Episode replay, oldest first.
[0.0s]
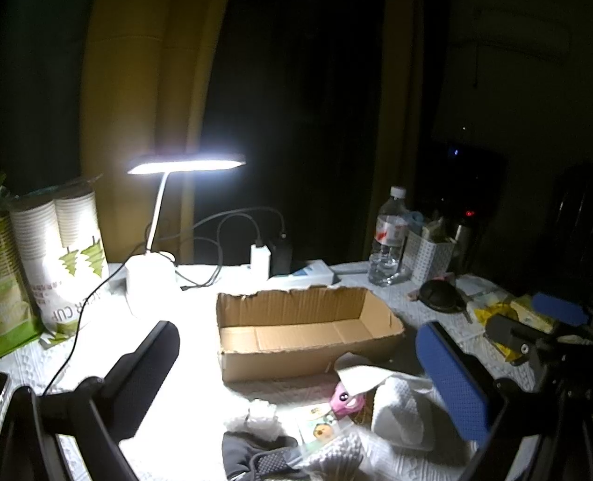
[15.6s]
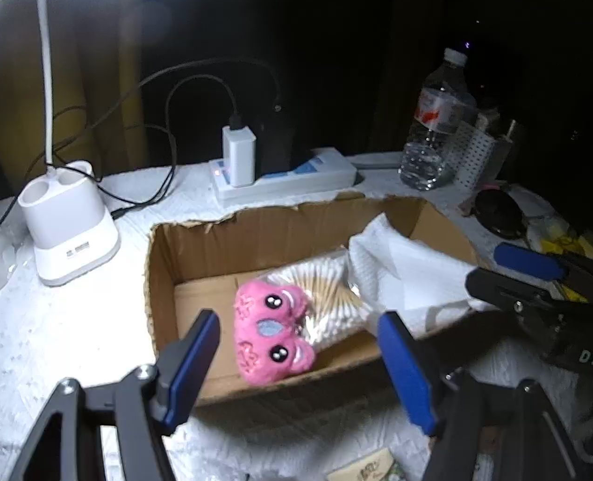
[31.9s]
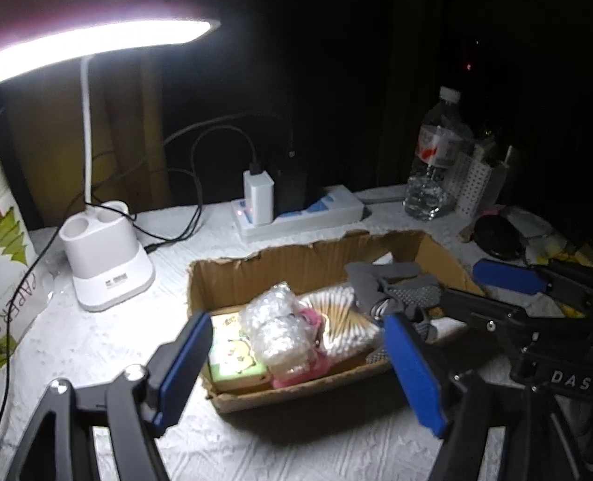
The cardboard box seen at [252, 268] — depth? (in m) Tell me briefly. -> I'd say 0.265 metres.
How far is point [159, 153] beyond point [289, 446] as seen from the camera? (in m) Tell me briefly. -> Approximately 0.281 metres.
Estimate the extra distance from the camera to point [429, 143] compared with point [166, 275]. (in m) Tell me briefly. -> Approximately 0.068 metres.
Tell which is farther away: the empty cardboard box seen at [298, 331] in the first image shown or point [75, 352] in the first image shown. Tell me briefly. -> Probably the empty cardboard box seen at [298, 331] in the first image shown.
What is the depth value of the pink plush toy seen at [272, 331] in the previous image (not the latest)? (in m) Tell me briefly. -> 0.182 metres or so.
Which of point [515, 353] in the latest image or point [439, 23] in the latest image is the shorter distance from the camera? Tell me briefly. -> It's point [515, 353] in the latest image.
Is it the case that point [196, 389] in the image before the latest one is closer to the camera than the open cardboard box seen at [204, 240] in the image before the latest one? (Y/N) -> Y
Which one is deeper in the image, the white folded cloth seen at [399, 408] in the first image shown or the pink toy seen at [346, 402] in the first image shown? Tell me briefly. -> The pink toy sits farther back.
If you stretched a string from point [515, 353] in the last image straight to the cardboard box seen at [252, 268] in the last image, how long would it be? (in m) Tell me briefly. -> Estimated: 0.223 metres.
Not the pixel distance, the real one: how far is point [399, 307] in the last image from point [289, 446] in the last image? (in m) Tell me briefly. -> Looks like 0.151 metres.
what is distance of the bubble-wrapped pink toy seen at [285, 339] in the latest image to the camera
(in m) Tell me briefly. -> The bubble-wrapped pink toy seen at [285, 339] in the latest image sits about 0.190 metres away.
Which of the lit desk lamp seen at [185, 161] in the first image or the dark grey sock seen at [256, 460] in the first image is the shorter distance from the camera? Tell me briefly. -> It's the dark grey sock.
